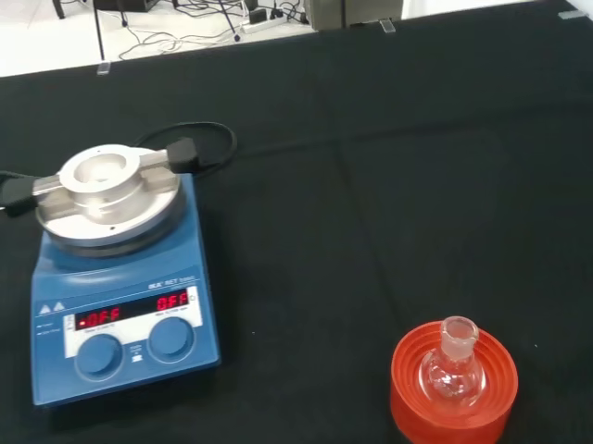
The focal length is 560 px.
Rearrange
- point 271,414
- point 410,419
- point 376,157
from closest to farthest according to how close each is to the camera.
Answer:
point 410,419 → point 271,414 → point 376,157

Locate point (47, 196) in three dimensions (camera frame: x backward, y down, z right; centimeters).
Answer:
(-55.5, -2.6, -24.5)

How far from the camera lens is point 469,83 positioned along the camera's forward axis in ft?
2.77

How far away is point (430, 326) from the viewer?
0.47m

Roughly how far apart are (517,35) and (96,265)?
0.77 m

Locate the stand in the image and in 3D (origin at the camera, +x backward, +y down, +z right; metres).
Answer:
[409,408], at (-0.425, 0.139, 0.082)

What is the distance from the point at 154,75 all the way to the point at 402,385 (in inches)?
27.48

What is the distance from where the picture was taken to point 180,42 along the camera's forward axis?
2815 mm

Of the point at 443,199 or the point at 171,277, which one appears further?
the point at 443,199

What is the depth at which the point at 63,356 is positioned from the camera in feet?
1.61

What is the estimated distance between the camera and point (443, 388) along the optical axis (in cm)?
43.4

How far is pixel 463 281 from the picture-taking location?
1.867ft

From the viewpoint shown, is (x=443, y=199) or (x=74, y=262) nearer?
(x=74, y=262)

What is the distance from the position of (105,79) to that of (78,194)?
0.47 m

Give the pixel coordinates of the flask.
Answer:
(450, 369)

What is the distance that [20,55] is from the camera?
2852 millimetres

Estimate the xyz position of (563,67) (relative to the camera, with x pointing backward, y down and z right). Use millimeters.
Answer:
(-856, -233, 396)

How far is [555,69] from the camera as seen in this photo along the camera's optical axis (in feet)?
2.81

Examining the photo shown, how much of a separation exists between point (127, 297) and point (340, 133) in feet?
1.26
